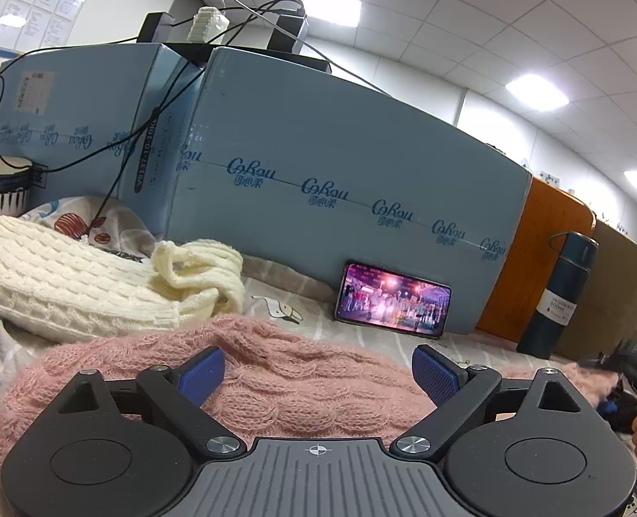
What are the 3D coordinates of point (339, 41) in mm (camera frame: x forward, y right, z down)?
(3358, 247, -2673)

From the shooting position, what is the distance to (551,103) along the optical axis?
266.3 centimetres

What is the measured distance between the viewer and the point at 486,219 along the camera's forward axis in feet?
1.344

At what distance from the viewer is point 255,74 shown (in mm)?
316

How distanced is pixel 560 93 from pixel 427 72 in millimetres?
1696

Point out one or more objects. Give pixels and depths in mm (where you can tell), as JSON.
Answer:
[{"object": "orange box", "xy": [535, 258], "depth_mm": 472}, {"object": "phone", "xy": [392, 304], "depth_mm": 396}, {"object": "dark vacuum bottle", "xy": [557, 293], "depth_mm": 409}, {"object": "cream knitted sweater", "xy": [58, 285], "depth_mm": 177}, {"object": "pink knitted sweater", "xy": [274, 376]}, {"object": "blue carton", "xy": [318, 167], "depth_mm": 358}]

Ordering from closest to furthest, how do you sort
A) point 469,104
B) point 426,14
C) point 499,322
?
point 499,322 < point 426,14 < point 469,104

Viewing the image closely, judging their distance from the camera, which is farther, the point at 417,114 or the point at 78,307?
the point at 417,114

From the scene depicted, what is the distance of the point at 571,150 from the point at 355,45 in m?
3.369

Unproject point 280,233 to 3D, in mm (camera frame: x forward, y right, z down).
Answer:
(372, -43, -29)

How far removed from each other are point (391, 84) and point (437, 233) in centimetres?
382.7

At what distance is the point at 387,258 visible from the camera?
1.316ft

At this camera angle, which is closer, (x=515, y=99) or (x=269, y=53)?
(x=269, y=53)

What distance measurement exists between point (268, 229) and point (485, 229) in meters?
0.294

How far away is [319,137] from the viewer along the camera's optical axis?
34.8 centimetres

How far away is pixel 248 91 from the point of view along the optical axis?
12.64 inches

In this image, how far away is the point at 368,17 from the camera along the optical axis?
257.0 cm

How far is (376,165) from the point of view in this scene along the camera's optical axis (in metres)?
0.366
